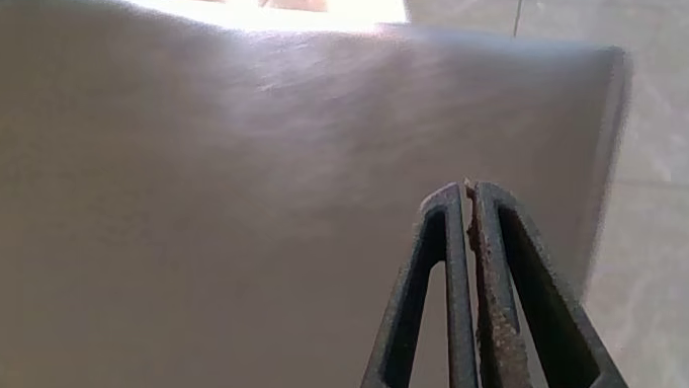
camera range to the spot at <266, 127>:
27.5 centimeters
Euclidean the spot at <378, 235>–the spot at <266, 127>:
7.6 centimeters
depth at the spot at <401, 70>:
29.4 centimeters
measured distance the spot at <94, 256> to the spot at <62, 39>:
16.3 centimeters
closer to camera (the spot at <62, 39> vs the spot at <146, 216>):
the spot at <146, 216>
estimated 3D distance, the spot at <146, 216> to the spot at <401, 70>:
12.6 centimeters
